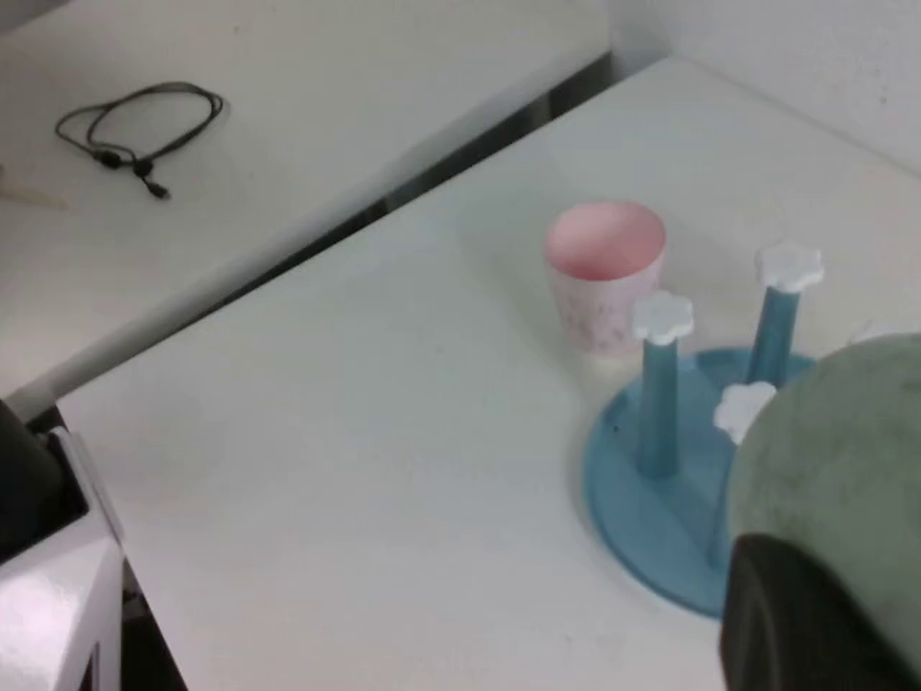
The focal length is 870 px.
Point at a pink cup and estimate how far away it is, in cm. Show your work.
Position in the image: (606, 245)
Endpoints: (605, 202), (605, 354)
Size in pixels = 354 - 202 = 152 px
Actual size: about 9.9 cm
Depth = focal length * actual size / size in pixels = 870 * 9.9 / 152 = 56.7 cm
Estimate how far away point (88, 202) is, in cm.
82.1
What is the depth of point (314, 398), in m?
0.613
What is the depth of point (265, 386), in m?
0.628
